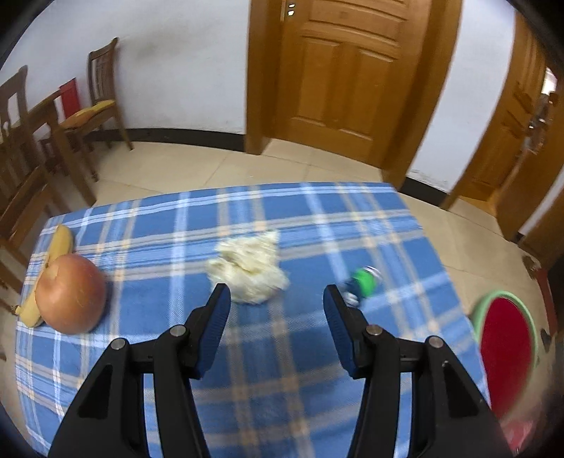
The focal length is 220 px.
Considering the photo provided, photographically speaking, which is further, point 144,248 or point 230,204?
point 230,204

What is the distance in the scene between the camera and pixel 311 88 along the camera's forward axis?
3.523 feet

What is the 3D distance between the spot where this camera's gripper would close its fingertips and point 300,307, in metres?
0.05

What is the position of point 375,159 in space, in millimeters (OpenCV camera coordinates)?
(640, -495, 1287)

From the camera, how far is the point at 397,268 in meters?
0.20

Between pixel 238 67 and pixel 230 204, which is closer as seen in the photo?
pixel 230 204

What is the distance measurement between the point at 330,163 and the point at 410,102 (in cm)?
64.5

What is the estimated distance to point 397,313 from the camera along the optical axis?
0.568 feet

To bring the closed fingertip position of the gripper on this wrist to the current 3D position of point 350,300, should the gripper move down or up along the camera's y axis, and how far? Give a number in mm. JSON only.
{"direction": "down", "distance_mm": 21}

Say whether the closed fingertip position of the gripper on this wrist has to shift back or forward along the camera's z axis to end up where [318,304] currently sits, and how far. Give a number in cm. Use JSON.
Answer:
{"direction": "forward", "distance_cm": 4.6}

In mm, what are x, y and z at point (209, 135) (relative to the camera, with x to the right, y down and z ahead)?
(-444, -630, 1235)

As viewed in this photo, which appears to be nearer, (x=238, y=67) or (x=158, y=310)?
(x=158, y=310)

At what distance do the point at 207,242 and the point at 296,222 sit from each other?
0.10 meters

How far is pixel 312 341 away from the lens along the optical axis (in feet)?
0.51

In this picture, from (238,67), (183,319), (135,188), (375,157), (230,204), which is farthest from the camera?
(375,157)

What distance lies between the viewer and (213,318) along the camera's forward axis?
0.292 ft

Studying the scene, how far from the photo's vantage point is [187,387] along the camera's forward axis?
0.05m

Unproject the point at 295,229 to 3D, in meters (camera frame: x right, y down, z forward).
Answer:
(0.016, -0.004, 0.225)

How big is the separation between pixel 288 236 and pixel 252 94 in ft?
3.50

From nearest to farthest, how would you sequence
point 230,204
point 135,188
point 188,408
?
point 188,408
point 230,204
point 135,188

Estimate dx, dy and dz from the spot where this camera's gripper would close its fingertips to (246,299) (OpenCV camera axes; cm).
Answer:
(-2.4, 1.3, 2.1)

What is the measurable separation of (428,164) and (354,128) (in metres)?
0.51

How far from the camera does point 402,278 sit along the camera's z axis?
0.20 m

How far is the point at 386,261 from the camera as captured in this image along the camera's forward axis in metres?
0.21

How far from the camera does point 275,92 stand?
44.03 inches

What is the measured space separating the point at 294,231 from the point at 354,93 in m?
1.21

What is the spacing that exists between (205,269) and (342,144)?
135.6 cm
